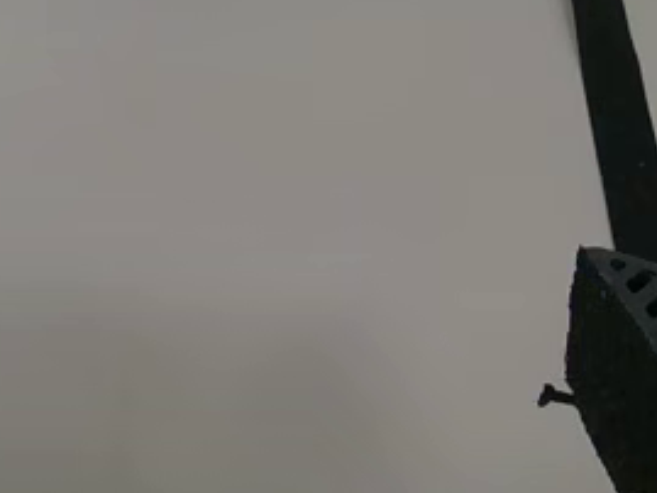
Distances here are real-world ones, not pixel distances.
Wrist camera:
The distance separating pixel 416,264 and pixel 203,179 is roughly 9.0 centimetres.
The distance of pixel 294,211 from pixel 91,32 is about 14.0 centimetres.
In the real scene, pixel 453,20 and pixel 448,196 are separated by 10.6 centimetres, point to point.
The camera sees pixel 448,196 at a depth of 36.6 centimetres.
